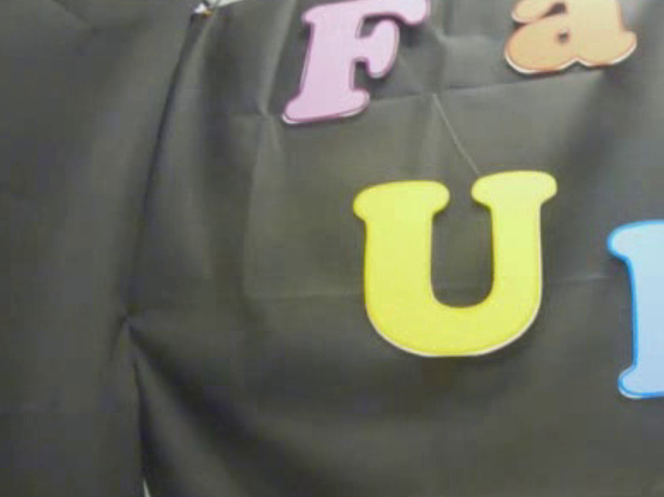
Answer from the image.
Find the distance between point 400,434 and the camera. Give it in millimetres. Somewhere near 891 millimetres.
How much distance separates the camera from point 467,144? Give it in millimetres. 988 millimetres, roughly.
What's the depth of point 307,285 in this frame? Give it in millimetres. Close to 1028 millimetres.
